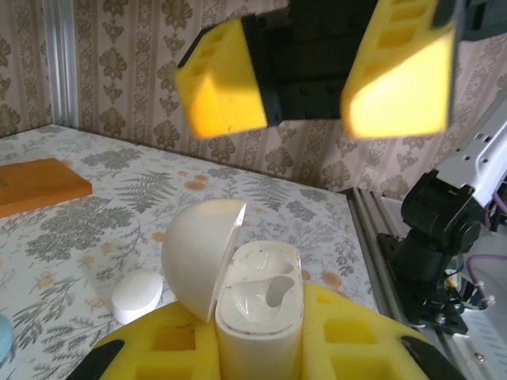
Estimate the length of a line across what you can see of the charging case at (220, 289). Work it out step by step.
Real size ≈ 3.1 cm
Edges: (171, 289), (302, 289)
Apparent size = 302 − 171 = 131 px
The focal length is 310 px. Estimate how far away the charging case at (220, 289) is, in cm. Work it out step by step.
Distance = focal length × real size / apparent size = 310 × 3.1 / 131 = 7.3 cm
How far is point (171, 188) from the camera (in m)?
0.554
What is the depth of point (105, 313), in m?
0.299
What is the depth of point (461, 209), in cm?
35.9
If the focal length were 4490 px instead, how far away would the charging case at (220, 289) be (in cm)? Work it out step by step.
Distance = focal length × real size / apparent size = 4490 × 3.1 / 131 = 106.3 cm
